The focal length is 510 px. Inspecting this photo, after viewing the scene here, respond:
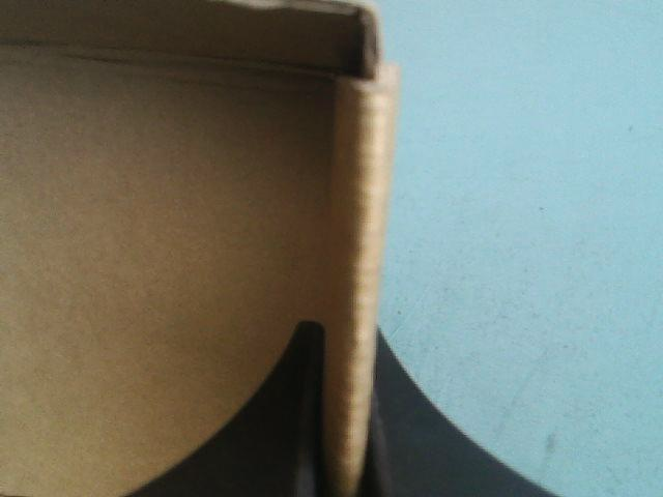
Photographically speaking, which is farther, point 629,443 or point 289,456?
point 629,443

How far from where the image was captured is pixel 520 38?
1.173 ft

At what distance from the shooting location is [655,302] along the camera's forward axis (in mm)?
331

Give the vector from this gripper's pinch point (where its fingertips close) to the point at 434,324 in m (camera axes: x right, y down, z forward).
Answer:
(0.064, 0.031, 0.199)

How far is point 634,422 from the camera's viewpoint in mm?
318

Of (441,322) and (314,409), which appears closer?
(314,409)

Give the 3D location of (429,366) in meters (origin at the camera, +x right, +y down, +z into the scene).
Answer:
(0.061, 0.087, 0.317)

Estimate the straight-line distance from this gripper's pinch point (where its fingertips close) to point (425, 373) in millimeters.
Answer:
211

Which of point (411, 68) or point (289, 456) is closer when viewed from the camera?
point (289, 456)

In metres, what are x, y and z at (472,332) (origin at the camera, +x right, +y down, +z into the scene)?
(0.089, 0.068, 0.322)

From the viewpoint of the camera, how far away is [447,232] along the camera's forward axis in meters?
0.331

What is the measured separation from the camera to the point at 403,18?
1.163 feet

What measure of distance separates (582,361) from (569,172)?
12.2 cm

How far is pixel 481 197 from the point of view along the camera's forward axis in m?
0.337

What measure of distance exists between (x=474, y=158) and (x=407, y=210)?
0.058 meters

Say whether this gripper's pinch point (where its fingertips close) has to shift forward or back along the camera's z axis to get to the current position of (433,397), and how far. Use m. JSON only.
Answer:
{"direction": "forward", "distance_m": 0.192}

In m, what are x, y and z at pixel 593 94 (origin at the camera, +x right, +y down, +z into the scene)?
(0.180, -0.089, 0.354)

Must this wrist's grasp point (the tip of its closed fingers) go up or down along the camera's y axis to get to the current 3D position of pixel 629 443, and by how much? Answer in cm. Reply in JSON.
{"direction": "down", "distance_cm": 10.2}

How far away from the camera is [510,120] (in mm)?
347

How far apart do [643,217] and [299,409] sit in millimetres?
336

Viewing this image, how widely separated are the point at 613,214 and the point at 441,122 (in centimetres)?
12.8

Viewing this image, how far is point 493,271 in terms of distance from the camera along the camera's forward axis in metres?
0.329

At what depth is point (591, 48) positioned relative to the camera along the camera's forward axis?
0.360 m

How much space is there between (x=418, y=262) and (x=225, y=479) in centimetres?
27.4

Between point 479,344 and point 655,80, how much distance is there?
0.730ft
